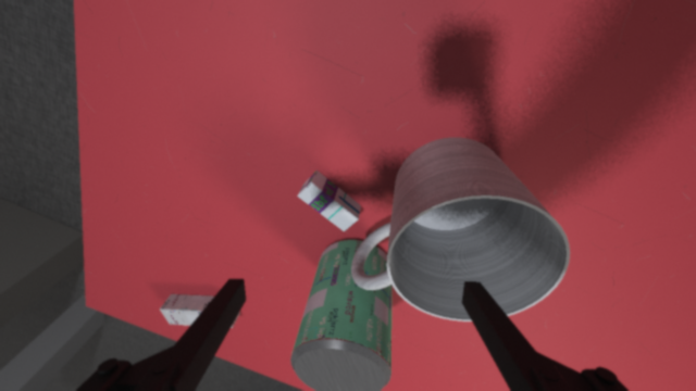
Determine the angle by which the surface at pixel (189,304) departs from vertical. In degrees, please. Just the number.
1
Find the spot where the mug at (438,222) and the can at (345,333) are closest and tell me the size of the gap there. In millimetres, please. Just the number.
9
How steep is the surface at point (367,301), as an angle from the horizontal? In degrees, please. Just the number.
90
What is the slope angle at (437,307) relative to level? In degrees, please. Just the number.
87
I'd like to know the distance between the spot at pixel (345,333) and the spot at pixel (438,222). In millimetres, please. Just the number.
122
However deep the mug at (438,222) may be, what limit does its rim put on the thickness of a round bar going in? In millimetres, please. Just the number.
93
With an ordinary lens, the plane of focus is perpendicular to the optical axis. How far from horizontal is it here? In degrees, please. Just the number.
33
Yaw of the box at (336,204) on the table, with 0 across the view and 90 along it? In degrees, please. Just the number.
41
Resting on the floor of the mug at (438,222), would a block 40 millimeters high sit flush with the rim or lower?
yes
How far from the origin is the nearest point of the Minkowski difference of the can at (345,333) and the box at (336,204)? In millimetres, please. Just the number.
23
